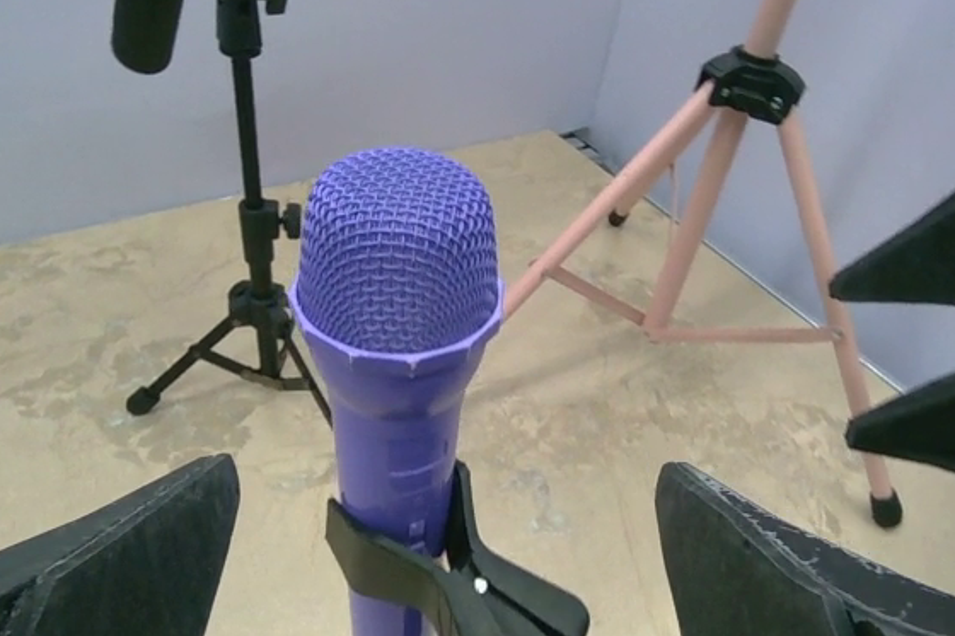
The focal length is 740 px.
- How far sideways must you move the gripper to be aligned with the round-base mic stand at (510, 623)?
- Just about 1.5 centimetres right.
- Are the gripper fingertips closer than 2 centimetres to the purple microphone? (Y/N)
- N.
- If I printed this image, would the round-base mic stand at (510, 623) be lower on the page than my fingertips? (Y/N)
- Y.
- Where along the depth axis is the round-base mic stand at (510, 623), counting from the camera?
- Its depth is about 20.1 centimetres.
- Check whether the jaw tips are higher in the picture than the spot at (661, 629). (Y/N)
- Y.
